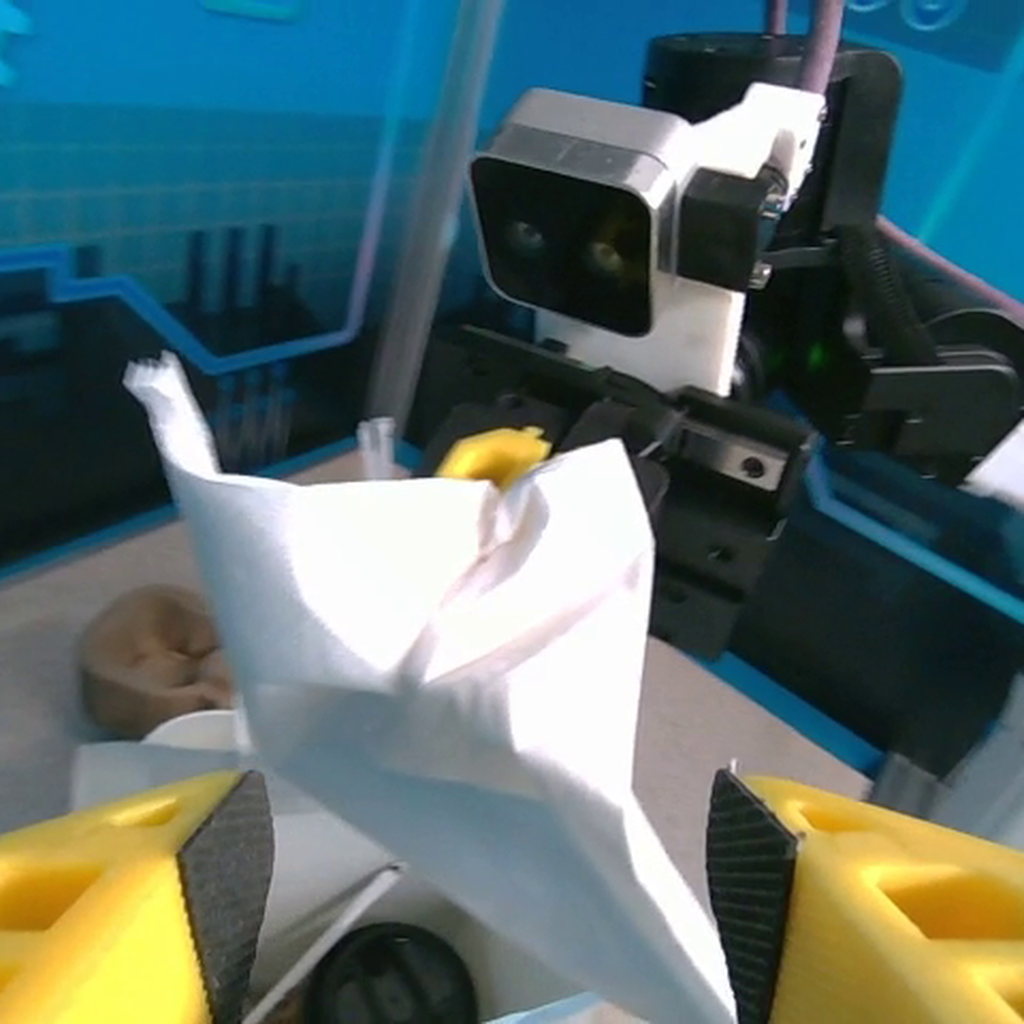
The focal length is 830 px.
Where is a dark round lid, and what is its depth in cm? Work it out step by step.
Location: (395, 984)
Endpoints: (312, 972), (468, 972)
Apparent size = 468 - 312 = 156 px
True size: about 8.0 cm
Depth = focal length * true size / apparent size = 830 * 8.0 / 156 = 42.6 cm
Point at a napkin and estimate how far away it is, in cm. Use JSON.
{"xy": [438, 664], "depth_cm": 15.5}
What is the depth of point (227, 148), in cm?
74.0
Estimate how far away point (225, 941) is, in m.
0.081
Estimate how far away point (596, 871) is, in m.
0.141
